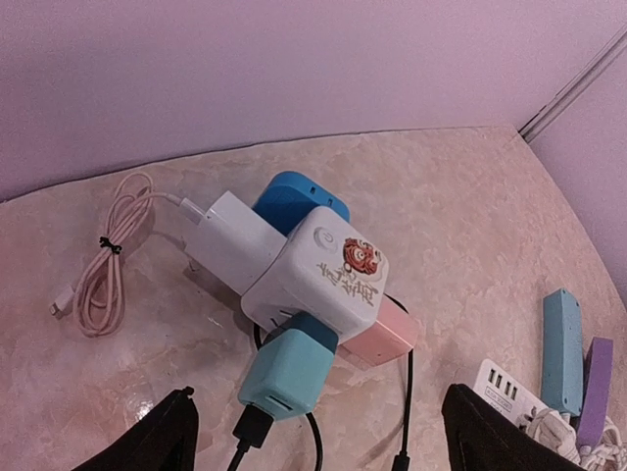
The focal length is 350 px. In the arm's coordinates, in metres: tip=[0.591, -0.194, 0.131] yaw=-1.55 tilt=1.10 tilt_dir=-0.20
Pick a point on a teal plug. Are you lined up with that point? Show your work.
Teal plug: at (286, 378)
Where the gripper would land if lowered straight down: (263, 420)
Offset right in the picture ≈ 0.004 m
Offset up in the picture ≈ 0.018 m
Picture right, in the arm's axes = (cos(yaw), sin(yaw)) = (cos(-1.55), sin(-1.55)) = (0.021, -1.000)
Picture up, in the arm's axes = (-sin(yaw), cos(yaw)) = (1.000, 0.021)
Move = offset right * picture right + offset up * picture up = 0.004 * (0.021, -1.000) + 0.018 * (1.000, 0.021) = (0.018, -0.004) m
Goal = tip + move = (0.591, -0.194) + (0.018, -0.004) = (0.609, -0.198) m
Length of the move = sqrt(0.018^2 + (-0.004)^2) = 0.018 m
Lined up (within 0.02 m)? 0.018 < 0.02, so yes
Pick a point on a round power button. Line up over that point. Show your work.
Round power button: at (325, 240)
Where the gripper would land if lowered straight down: (263, 420)
Offset right in the picture ≈ 0.020 m
Offset up in the picture ≈ 0.085 m
Picture right, in the arm's axes = (cos(yaw), sin(yaw)) = (cos(-1.55), sin(-1.55)) = (0.021, -1.000)
Picture up, in the arm's axes = (-sin(yaw), cos(yaw)) = (1.000, 0.021)
Move = offset right * picture right + offset up * picture up = 0.020 * (0.021, -1.000) + 0.085 * (1.000, 0.021) = (0.085, -0.018) m
Goal = tip + move = (0.591, -0.194) + (0.085, -0.018) = (0.676, -0.212) m
Length of the move = sqrt(0.085^2 + (-0.018)^2) = 0.087 m
Lined up before moving (within 0.02 m)? 0.087 >= 0.02, so no
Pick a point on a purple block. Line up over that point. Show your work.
Purple block: at (598, 368)
Where the gripper would land if lowered straight down: (263, 420)
Offset right in the picture ≈ 0.401 m
Offset up in the picture ≈ 0.020 m
Picture right, in the arm's axes = (cos(yaw), sin(yaw)) = (cos(-1.55), sin(-1.55)) = (0.021, -1.000)
Picture up, in the arm's axes = (-sin(yaw), cos(yaw)) = (1.000, 0.021)
Move = offset right * picture right + offset up * picture up = 0.401 * (0.021, -1.000) + 0.020 * (1.000, 0.021) = (0.028, -0.401) m
Goal = tip + move = (0.591, -0.194) + (0.028, -0.401) = (0.619, -0.595) m
Length of the move = sqrt(0.028^2 + (-0.401)^2) = 0.402 m
Lined up before moving (within 0.02 m)? 0.402 >= 0.02, so no
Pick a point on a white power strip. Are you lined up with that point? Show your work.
White power strip: at (497, 388)
Where the gripper would land if lowered straight down: (263, 420)
Offset right in the picture ≈ 0.192 m
Offset up in the picture ≈ 0.018 m
Picture right, in the arm's axes = (cos(yaw), sin(yaw)) = (cos(-1.55), sin(-1.55)) = (0.021, -1.000)
Picture up, in the arm's axes = (-sin(yaw), cos(yaw)) = (1.000, 0.021)
Move = offset right * picture right + offset up * picture up = 0.192 * (0.021, -1.000) + 0.018 * (1.000, 0.021) = (0.022, -0.192) m
Goal = tip + move = (0.591, -0.194) + (0.022, -0.192) = (0.613, -0.386) m
Length of the move = sqrt(0.022^2 + (-0.192)^2) = 0.193 m
Lined up (within 0.02 m)? 0.193 >= 0.02, so no
